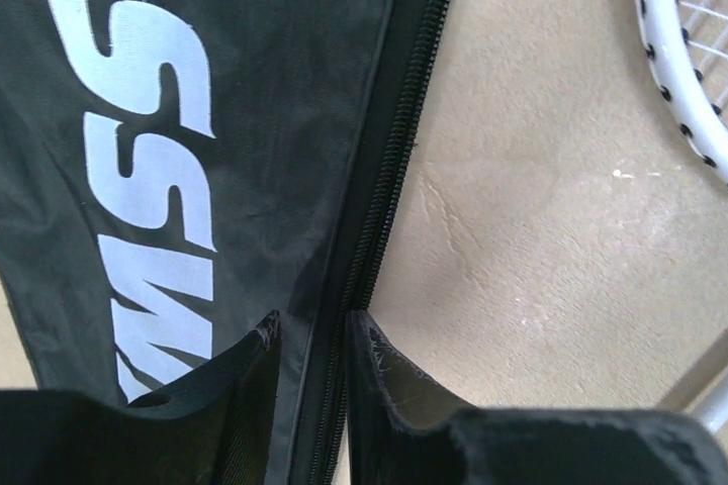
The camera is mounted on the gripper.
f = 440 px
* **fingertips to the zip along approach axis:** 0.013 metres
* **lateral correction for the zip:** right
